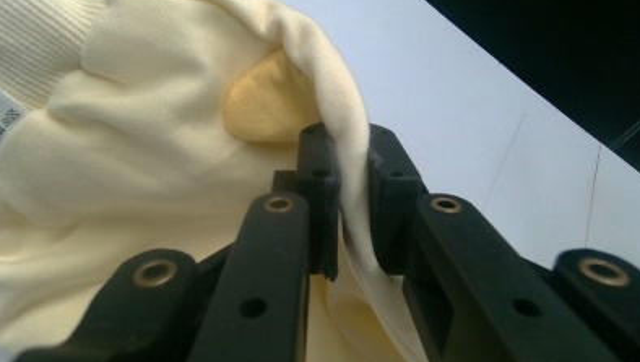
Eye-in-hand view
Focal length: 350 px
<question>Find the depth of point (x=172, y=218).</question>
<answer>145 mm</answer>
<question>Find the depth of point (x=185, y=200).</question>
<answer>138 mm</answer>
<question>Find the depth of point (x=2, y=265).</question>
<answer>116 mm</answer>
